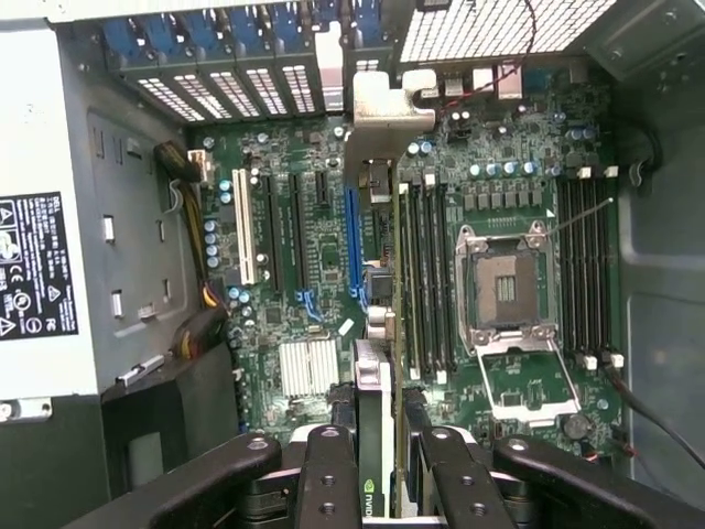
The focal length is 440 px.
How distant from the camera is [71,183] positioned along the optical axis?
192 mm

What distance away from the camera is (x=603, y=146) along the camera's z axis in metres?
0.33

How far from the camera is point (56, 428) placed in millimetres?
197

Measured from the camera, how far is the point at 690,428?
0.28 meters

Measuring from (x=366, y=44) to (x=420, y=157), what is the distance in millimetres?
123

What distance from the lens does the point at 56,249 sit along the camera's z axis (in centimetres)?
19.3

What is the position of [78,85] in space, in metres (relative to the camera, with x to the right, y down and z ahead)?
(-0.127, -0.086, 0.200)

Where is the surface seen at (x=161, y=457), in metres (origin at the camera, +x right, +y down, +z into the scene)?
(-0.097, 0.096, 0.219)

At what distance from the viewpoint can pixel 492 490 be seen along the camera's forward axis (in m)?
0.08

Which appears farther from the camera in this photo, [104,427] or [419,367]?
[419,367]

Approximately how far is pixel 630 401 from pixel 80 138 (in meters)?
0.37

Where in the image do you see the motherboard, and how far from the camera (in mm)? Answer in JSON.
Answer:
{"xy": [307, 254], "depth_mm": 337}

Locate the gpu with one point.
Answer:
(376,331)

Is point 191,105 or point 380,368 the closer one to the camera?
point 380,368

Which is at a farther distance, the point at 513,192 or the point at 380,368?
the point at 513,192

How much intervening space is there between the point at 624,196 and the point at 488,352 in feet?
0.52

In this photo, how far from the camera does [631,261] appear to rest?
1.079 ft

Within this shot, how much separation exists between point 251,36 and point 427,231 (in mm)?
184

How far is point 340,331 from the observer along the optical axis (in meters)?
0.34
